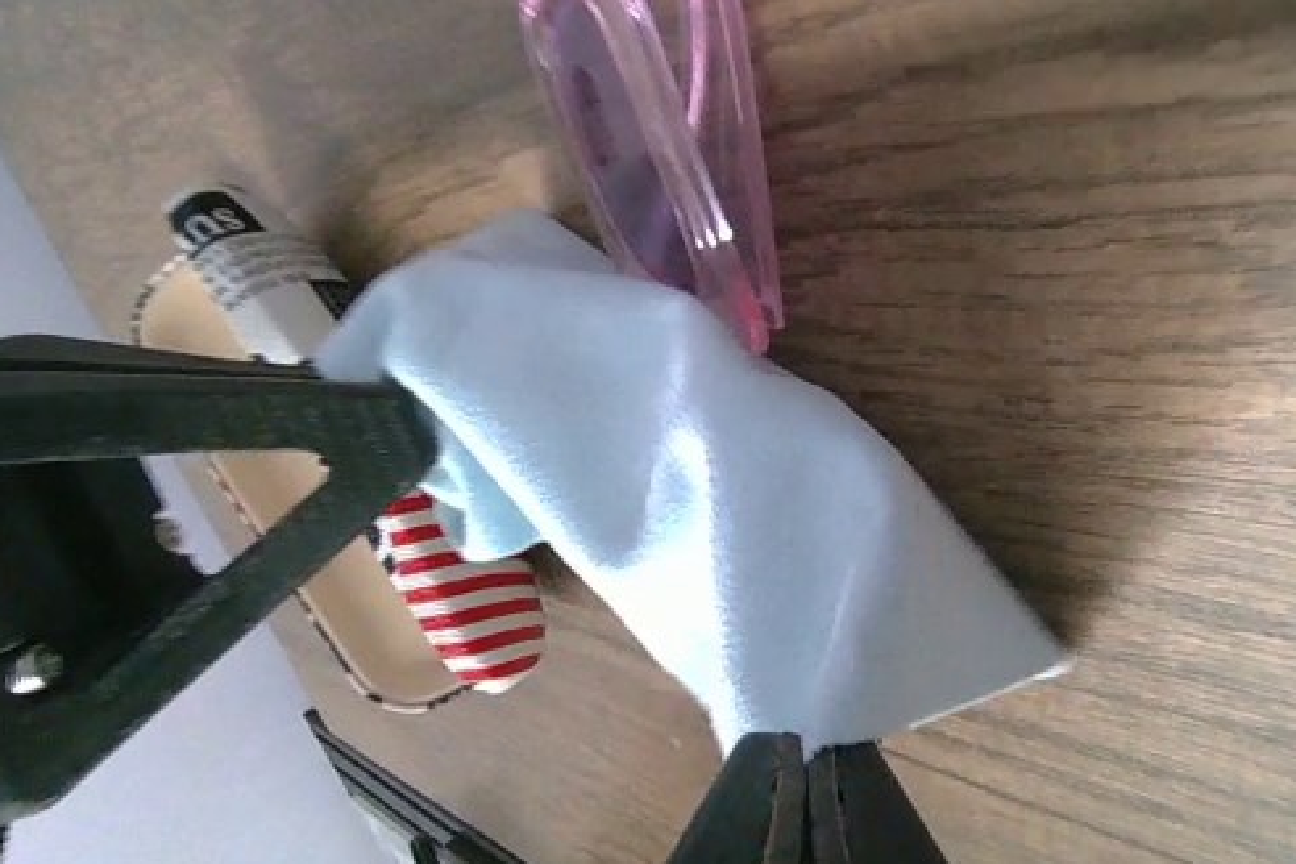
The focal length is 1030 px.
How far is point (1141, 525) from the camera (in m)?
0.160
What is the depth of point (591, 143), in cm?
18.4
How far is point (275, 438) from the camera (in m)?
0.155
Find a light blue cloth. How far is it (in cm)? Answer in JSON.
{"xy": [759, 538], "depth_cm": 14.0}
